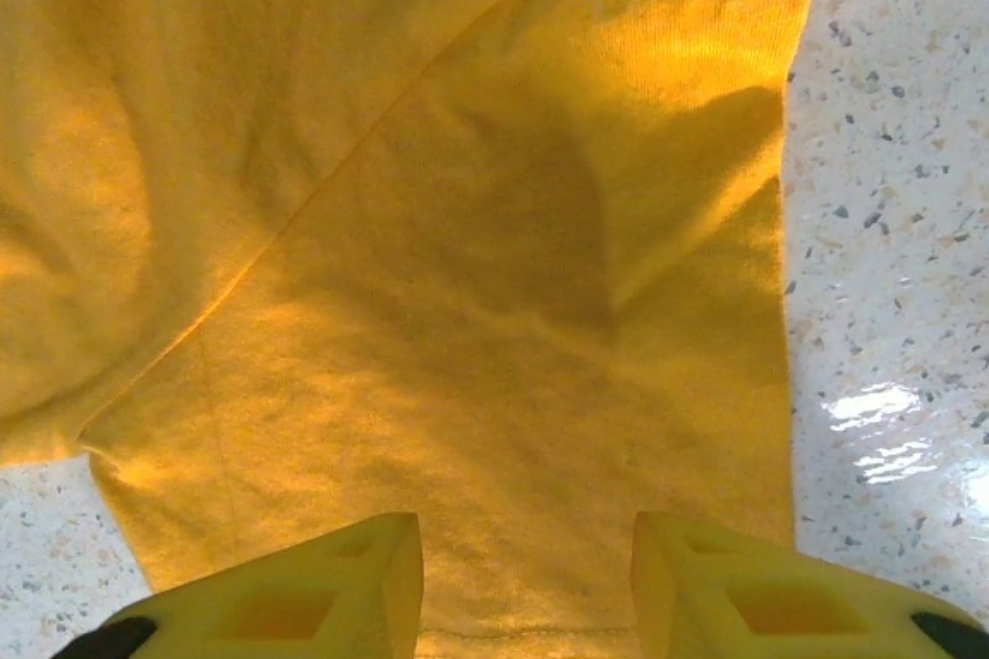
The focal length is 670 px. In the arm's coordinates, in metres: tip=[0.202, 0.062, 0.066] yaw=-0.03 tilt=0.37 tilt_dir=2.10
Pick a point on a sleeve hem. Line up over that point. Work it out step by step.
Sleeve hem: at (531, 634)
Where the gripper would land: (575, 418)
Offset right in the image ≈ -0.010 m
Offset up in the image ≈ -0.054 m
Image right, in the arm's axes = (cos(yaw), sin(yaw)) = (cos(-0.03), sin(-0.03)) = (1.000, -0.030)
Image up, in the arm's axes = (-sin(yaw), cos(yaw)) = (0.030, 1.000)
Move = offset right × image right + offset up × image up = -0.010 × (1.000, -0.030) + (-0.054) × (0.030, 1.000) = (-0.012, -0.054) m
Goal = tip + move = (0.202, 0.062) + (-0.012, -0.054) = (0.190, 0.008) m
Length of the move = √((-0.012)² + (-0.054)²) = 0.055 m
Lined up already (within 0.02 m)? 0.055 ≥ 0.02, so no
